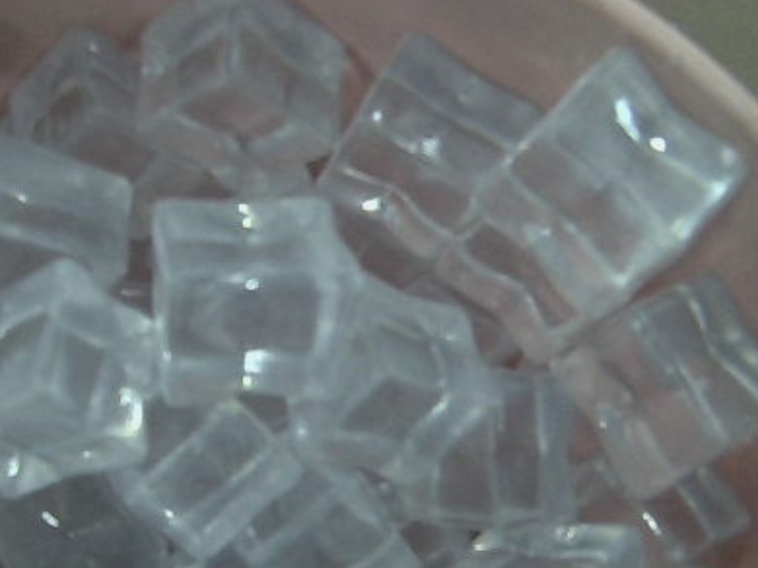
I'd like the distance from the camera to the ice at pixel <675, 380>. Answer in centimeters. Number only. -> 15.0
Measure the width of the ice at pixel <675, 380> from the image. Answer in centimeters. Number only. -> 2.9
